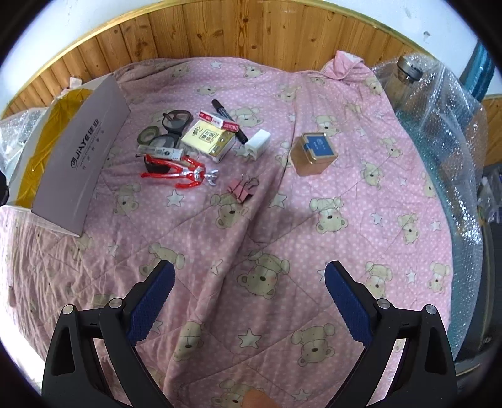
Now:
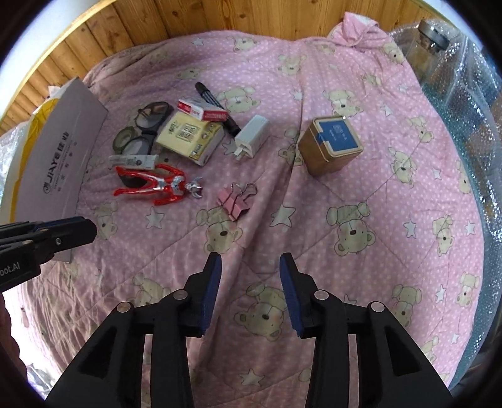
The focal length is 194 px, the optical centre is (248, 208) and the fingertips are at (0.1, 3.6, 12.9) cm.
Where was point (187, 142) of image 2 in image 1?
[207, 143]
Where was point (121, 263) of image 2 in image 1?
[139, 234]
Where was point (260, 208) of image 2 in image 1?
[262, 193]
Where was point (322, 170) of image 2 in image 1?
[307, 172]
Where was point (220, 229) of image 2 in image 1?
[229, 209]
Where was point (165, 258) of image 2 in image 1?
[182, 230]
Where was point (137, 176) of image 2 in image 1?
[164, 164]
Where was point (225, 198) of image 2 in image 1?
[235, 186]
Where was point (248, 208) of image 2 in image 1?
[252, 194]
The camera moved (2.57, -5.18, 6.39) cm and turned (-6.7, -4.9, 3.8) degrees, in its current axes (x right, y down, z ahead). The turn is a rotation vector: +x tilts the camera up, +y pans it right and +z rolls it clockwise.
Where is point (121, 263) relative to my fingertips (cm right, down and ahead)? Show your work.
Same point in image 1: (139, 234)
Lens distortion: too large to triangulate
Estimated depth ≈ 20.1 cm
Right of the camera ≈ -16.2 cm
Down from the camera ≈ 7.0 cm
From the fingertips = (right, down, depth) - fingertips = (-16.2, 7.0, 20.1) - (0.1, 3.6, 12.9) = (-16.3, 3.4, 7.2) cm
Between the fingers? no
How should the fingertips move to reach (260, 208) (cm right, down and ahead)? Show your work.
Same point in image 1: (262, 193)
Lens distortion: small
With the camera's turn undone = (262, 193) rotated by (6.7, 4.9, -3.8) degrees = (277, 168)
Parallax in y = 168 - 208 = -40 px
Pixels from centre = 168 - 208 = -40 px
Depth = (focal length × move down - pixels from centre × move ahead) / parallax = (194 × (-5.18) - (-40) × 6.39) / (-40) = (-1004.92 - (-255.6)) / (-40) = -749.32 / (-40) = 18.7 cm
Right of the camera = (x - centre x) × depth / focal length = (260 - 248) × 18.7 / 194 = 1.2 cm
Down from the camera = (y - centre y) × depth / focal length = (208 - 208) × 18.7 / 194 = 0.0 cm
From the fingertips = (right, down, depth) - fingertips = (1.2, 0.0, 18.7) - (0.1, 3.6, 12.9) = (1.1, -3.6, 5.8) cm
Between the fingers? no
